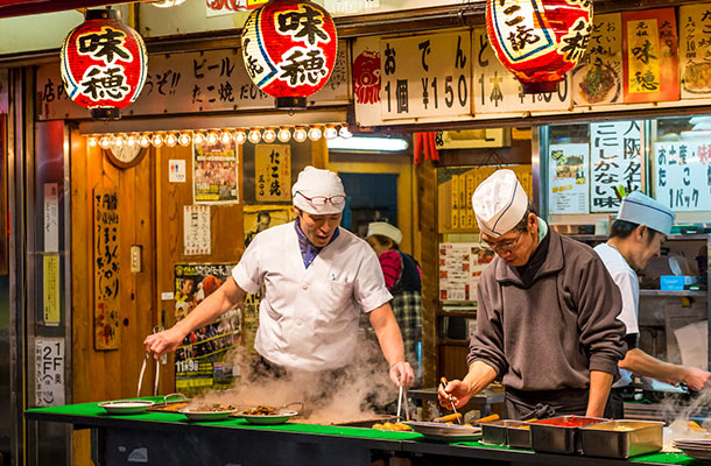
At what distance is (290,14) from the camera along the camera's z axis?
639 centimetres

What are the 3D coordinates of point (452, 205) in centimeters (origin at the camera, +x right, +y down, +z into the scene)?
(102, -29, 1066)

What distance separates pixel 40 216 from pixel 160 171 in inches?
46.5

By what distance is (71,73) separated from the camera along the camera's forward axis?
7.16 metres

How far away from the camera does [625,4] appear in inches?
267

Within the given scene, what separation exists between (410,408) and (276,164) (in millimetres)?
3046

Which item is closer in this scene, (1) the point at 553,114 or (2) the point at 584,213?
(1) the point at 553,114

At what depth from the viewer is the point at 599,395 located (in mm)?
5129

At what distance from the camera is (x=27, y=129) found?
9.14 m

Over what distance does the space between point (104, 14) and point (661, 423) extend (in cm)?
467

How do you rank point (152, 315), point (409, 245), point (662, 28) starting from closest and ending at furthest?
point (662, 28)
point (152, 315)
point (409, 245)

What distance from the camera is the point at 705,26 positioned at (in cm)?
666

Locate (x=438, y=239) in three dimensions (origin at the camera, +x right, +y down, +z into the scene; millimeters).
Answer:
(881, 68, 10789)

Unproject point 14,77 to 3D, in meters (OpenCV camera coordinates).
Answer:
(-3.07, -1.40, 9.18)

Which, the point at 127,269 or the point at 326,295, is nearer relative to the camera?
the point at 326,295

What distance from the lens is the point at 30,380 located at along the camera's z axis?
30.1ft

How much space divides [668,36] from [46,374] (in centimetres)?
593

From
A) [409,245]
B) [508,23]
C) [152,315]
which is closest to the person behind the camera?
[508,23]

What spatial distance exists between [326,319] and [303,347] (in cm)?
26

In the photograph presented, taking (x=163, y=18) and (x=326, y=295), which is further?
(x=163, y=18)

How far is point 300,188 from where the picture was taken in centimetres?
694

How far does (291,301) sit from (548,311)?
2.27 metres

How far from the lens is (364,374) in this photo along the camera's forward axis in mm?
7250
